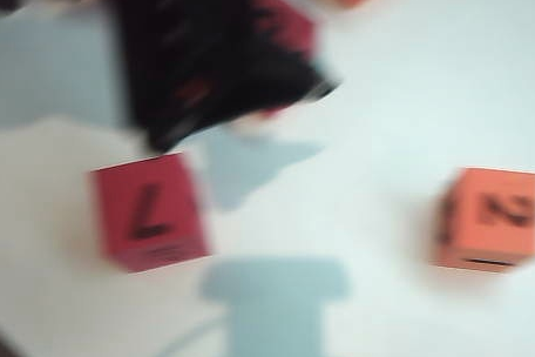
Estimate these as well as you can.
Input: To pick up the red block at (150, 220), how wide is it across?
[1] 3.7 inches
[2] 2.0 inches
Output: 2
